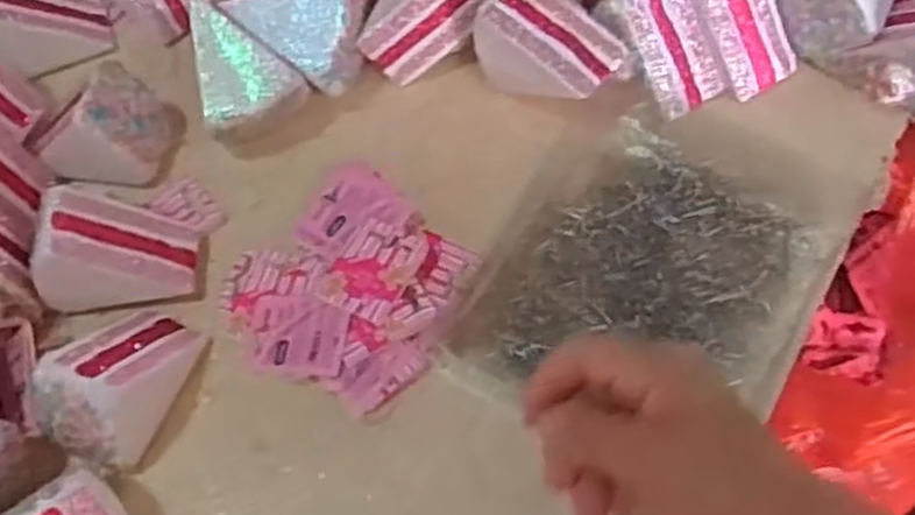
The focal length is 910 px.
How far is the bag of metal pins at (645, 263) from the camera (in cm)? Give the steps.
Edges: (445, 370), (897, 132)
True span ≈ 30.9 cm
Span in the image = √((897 - 445)² + (370 - 132)²) = 511 px
Depth = focal length · true span / span in the image = 910 · 30.9 / 511 = 55.0 cm
